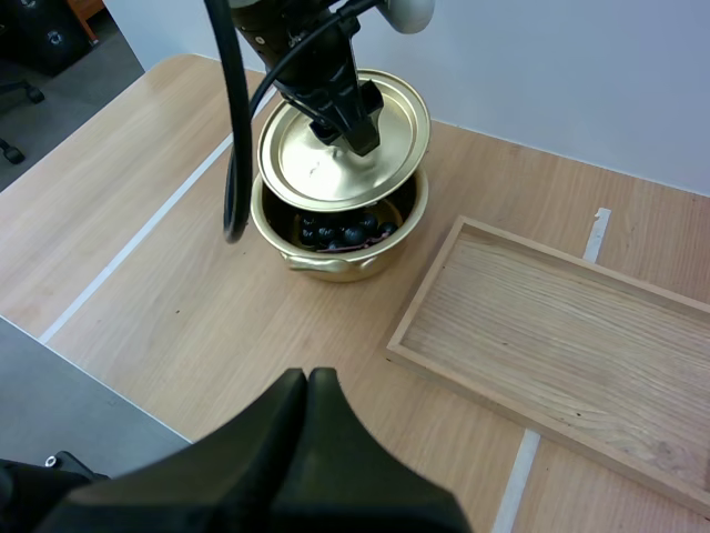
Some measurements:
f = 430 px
Q: Depth reading at the spot at pixel 37,433 (centimeters)? Leave out the unit.
A: 111.3
Q: In three-dimensional space, how far apart are the spot at pixel 242,370 and the spot at pixel 526,205 (centimeters)? Leave out the unit.
A: 33.3
Q: Roughly how far is the spot at pixel 37,433 from the spot at pixel 368,250 in the actual scene (centimeters)? Leave out the unit.
A: 121.4
Q: Where along the depth axis is the spot at pixel 606,41, counting from the camera (centimeters)? Leave out the unit.
A: 38.0
Q: Could you estimate how far the spot at pixel 526,205 is from the camera (centimeters)? Leave out the unit.
A: 46.0
